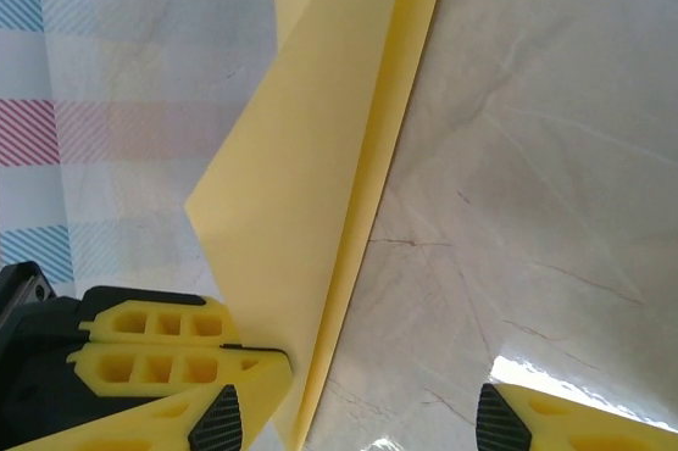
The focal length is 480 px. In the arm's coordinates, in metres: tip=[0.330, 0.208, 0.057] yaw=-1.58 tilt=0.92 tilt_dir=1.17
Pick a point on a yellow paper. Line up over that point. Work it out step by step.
Yellow paper: at (281, 207)
Going straight down, the gripper lands at: (497, 347)
Error right in the image ≈ -0.061 m
Error up in the image ≈ 0.033 m
Image right, in the arm's axes = (cos(yaw), sin(yaw)) = (cos(-1.58), sin(-1.58)) = (-0.009, -1.000)
Image up, in the arm's axes = (-sin(yaw), cos(yaw)) = (1.000, -0.009)
Move = error right × image right + error up × image up = -0.061 × (-0.009, -1.000) + 0.033 × (1.000, -0.009) = (0.034, 0.061) m
New position = tip + move = (0.330, 0.208) + (0.034, 0.061) = (0.364, 0.269) m
Distance to move = √(0.034² + 0.061²) = 0.070 m
Lined up to begin with (within 0.02 m)? 0.070 ≥ 0.02, so no
